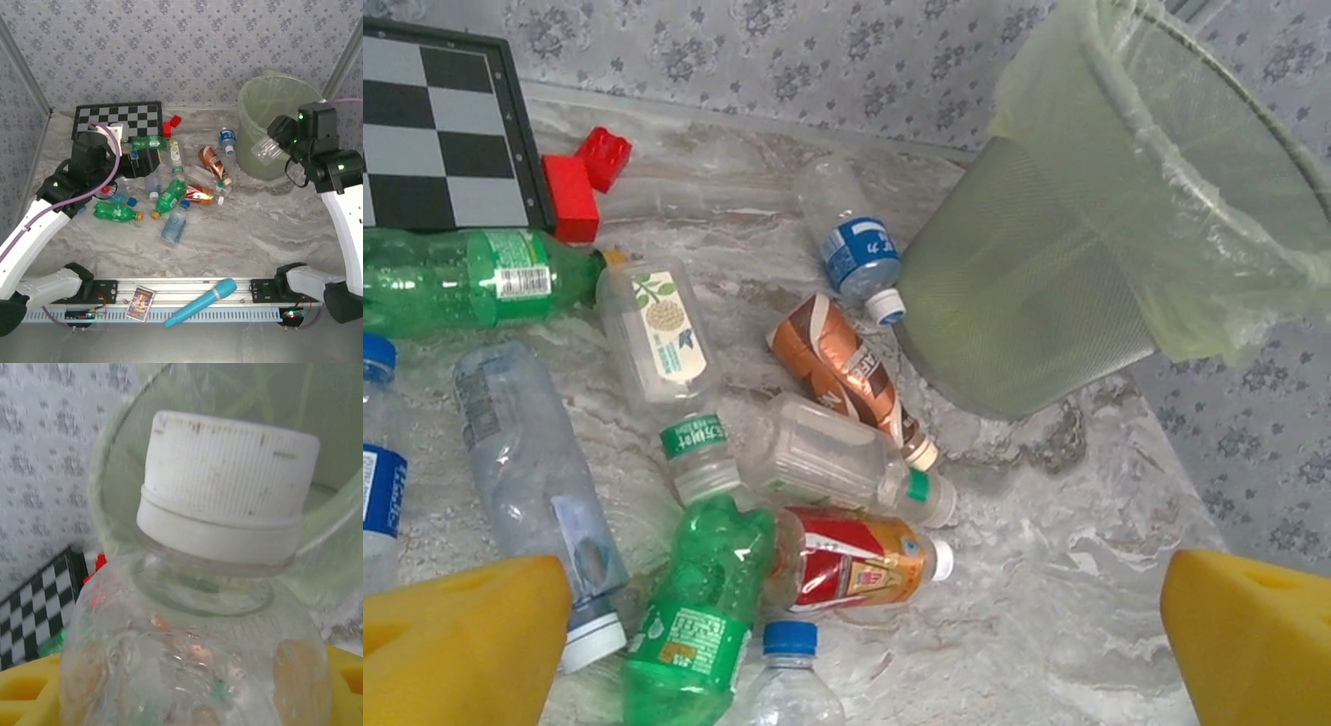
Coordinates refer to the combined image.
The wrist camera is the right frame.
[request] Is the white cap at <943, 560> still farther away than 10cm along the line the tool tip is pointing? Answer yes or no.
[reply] yes
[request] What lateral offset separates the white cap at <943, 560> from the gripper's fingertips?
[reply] 6cm to the right
